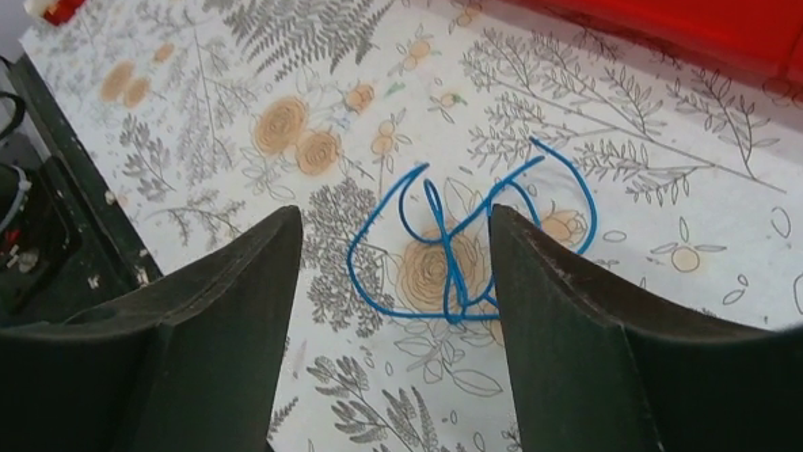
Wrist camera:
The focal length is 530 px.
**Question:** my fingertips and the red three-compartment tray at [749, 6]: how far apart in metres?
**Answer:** 0.141 metres

